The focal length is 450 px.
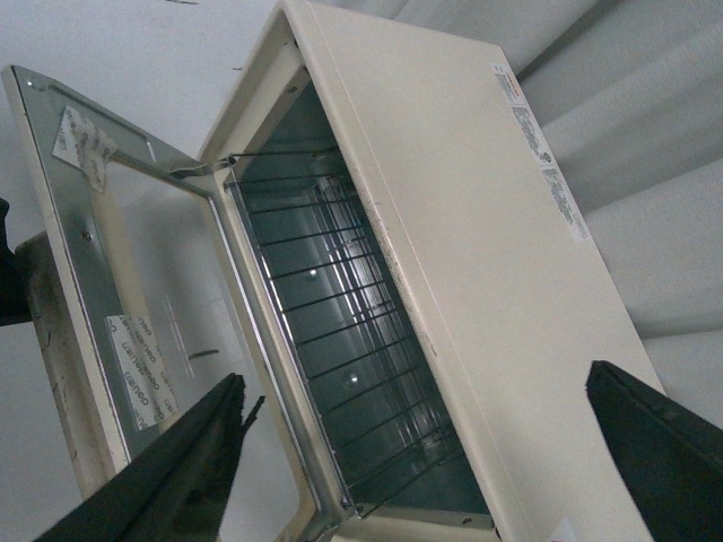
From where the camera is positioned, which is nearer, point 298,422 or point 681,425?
point 681,425

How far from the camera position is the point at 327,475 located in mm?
313

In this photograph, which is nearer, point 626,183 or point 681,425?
point 681,425

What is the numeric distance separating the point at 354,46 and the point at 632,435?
8.88 inches

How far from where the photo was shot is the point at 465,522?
8.63 inches

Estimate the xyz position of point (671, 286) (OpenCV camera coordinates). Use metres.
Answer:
(0.207, 0.006, 0.298)

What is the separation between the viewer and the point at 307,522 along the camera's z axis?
11.94 inches

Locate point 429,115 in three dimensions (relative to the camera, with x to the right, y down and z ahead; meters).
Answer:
(0.039, -0.094, 0.262)

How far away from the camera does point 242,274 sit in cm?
33.5

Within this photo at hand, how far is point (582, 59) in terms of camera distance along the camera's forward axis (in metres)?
0.330

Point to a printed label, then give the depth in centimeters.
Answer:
[542,148], 33.5 centimeters

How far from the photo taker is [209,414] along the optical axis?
83 mm

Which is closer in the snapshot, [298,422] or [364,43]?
[364,43]

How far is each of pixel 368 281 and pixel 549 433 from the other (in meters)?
0.219

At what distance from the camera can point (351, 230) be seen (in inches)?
16.41

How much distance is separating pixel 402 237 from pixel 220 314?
0.655 ft

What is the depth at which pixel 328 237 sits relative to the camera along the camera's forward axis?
40.7 cm

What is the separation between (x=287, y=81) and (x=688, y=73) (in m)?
0.232
